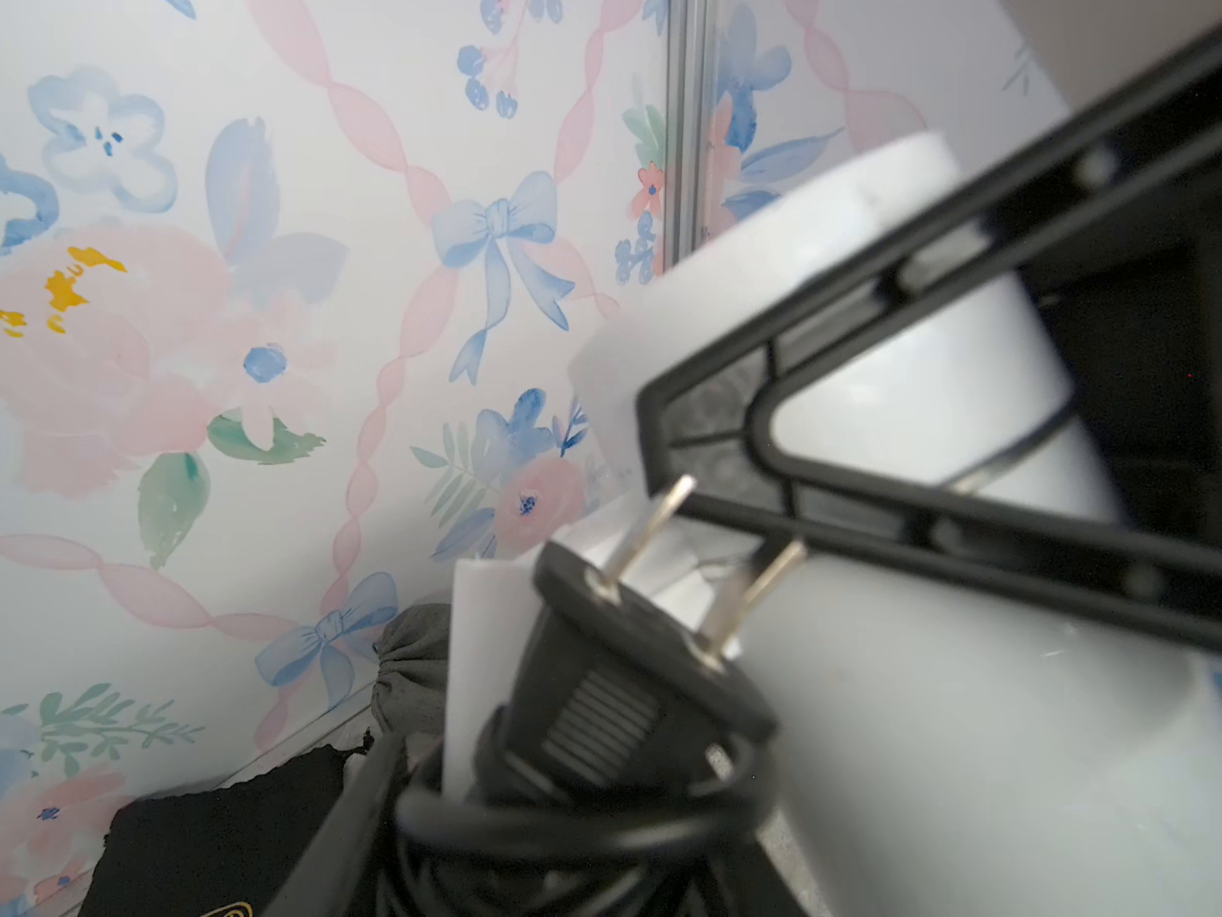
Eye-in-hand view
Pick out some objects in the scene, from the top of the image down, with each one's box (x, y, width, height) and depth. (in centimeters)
1. gray fabric pouch: [371, 604, 80, 132], 44.0 cm
2. black fabric bag: [80, 747, 273, 170], 42.2 cm

